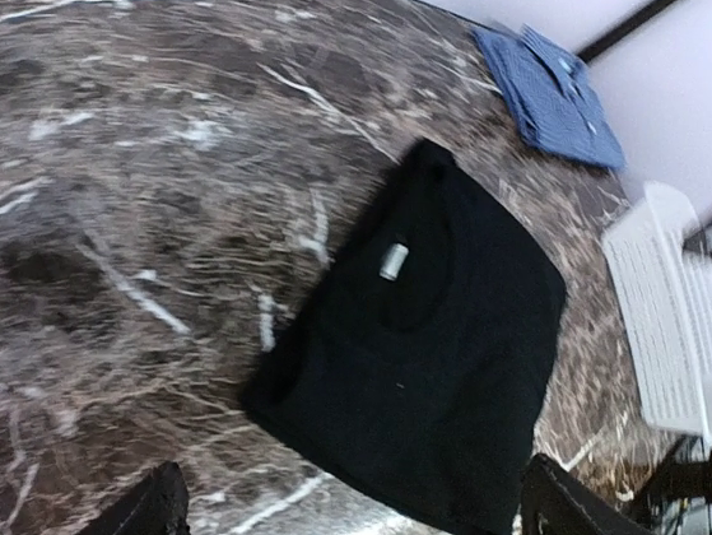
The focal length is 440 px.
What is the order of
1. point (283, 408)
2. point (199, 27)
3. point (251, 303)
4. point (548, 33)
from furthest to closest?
point (548, 33), point (199, 27), point (251, 303), point (283, 408)

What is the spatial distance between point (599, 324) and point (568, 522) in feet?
1.622

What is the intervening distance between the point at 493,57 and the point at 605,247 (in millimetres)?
304

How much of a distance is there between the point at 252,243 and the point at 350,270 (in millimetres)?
70

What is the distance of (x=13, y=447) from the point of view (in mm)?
172

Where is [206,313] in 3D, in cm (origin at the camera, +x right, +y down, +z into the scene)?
(-9.1, 2.9, 25.7)

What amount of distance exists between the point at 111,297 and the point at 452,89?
1.368 ft

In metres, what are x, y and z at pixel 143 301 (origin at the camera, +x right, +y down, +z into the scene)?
(-0.126, 0.021, 0.238)

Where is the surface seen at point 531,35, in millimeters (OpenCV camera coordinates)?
(272, -353, 567)

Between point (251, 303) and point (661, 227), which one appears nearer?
point (251, 303)

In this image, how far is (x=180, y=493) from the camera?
9.1cm

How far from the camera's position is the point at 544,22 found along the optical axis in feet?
2.099

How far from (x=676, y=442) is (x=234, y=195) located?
739 millimetres

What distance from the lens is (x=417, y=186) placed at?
13.57 inches

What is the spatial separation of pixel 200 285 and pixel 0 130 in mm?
177

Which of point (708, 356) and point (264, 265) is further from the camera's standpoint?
point (708, 356)

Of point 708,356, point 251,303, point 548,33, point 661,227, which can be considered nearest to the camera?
point 251,303

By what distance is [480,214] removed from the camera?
1.239 feet

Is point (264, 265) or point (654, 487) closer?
point (264, 265)

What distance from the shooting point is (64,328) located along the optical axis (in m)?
0.208

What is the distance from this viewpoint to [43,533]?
0.540 ft

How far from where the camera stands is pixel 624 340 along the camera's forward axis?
1.688 feet

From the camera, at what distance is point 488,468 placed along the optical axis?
0.302 metres
